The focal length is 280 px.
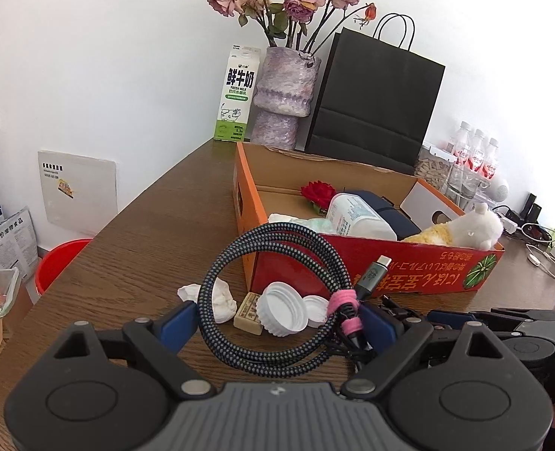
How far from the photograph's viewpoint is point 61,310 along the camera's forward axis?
16.3cm

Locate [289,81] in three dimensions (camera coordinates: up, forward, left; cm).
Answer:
(30.3, 53.8, -2.4)

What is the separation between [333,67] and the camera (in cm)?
52.9

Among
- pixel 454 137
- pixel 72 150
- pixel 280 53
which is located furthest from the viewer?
pixel 72 150

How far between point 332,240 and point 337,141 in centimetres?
45.3

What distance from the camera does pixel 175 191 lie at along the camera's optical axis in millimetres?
367

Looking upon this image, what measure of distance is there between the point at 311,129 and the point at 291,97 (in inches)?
3.77

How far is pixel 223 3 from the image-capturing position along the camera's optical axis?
379 millimetres

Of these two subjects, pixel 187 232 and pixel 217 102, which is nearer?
pixel 187 232

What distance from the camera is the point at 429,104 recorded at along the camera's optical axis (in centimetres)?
52.5

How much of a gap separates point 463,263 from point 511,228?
57.5 cm

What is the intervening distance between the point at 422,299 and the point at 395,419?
0.270 meters

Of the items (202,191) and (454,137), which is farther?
(454,137)

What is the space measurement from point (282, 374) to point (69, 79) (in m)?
1.040

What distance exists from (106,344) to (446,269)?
0.992 feet

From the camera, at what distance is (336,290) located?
14.5cm

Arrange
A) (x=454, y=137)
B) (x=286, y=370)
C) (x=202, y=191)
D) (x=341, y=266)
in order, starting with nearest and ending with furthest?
(x=286, y=370)
(x=341, y=266)
(x=202, y=191)
(x=454, y=137)

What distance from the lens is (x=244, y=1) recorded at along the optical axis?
0.400 m

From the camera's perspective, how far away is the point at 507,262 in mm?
429

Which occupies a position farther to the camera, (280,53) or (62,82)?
(62,82)

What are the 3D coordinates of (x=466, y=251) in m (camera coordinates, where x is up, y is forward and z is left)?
(-0.025, 0.250, -0.201)

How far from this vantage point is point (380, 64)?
1.699 feet

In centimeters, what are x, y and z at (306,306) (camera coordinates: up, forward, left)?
(-6.5, 22.0, -2.4)
